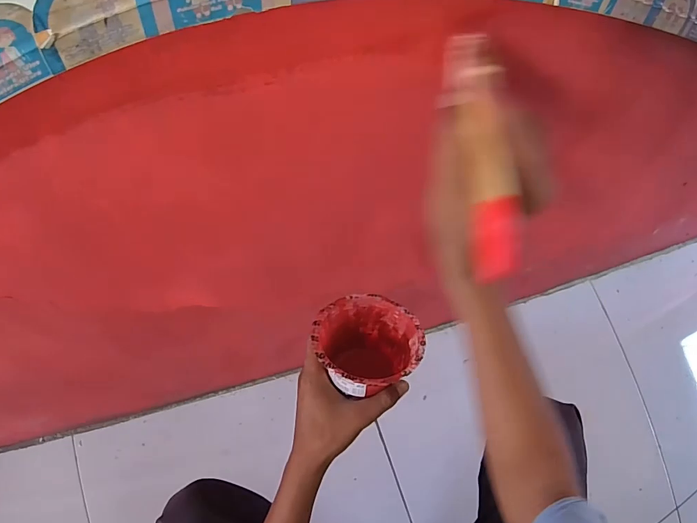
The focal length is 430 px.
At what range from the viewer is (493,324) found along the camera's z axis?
1.035ft

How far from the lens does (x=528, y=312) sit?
0.879 meters

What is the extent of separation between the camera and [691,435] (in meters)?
0.742

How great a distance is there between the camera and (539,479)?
30.3 centimetres

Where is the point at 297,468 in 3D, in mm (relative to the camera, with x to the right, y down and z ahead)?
(-45, 181, 345)

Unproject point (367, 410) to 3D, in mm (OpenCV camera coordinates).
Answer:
(17, 126, 352)

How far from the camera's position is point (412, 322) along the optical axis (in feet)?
1.245

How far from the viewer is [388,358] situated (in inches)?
16.32

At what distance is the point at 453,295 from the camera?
32.4cm

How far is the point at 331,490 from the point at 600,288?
2.523ft

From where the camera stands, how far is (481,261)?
0.654 ft

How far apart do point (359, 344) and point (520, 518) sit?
22.9 centimetres

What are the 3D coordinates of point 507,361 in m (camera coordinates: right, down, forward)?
(0.124, 0.074, 0.310)

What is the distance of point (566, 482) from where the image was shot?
29.6cm
